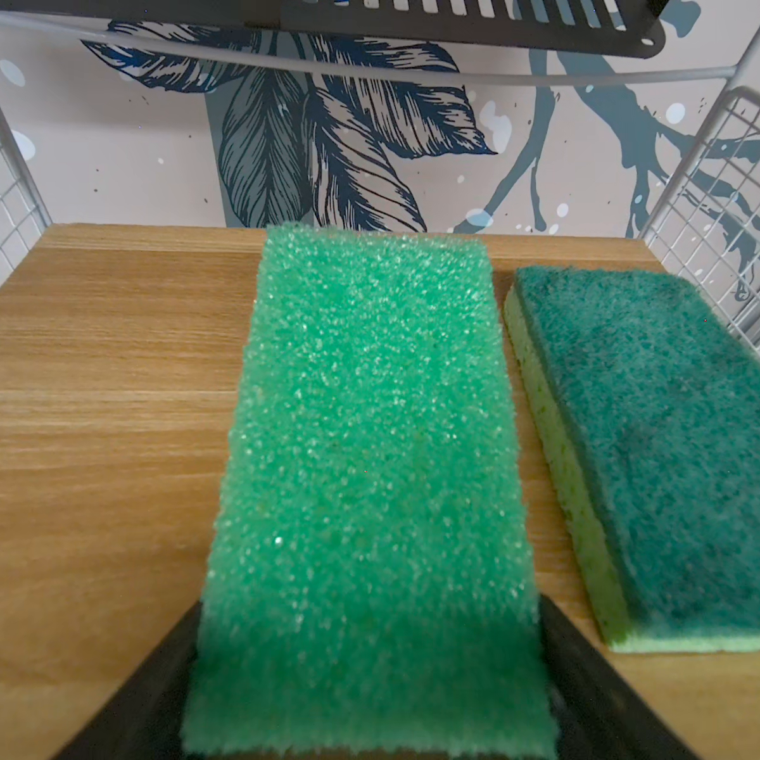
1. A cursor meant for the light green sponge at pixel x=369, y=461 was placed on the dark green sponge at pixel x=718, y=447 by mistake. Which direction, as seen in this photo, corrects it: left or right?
Left
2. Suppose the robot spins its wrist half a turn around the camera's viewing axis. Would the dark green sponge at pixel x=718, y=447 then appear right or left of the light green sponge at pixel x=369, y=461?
Left
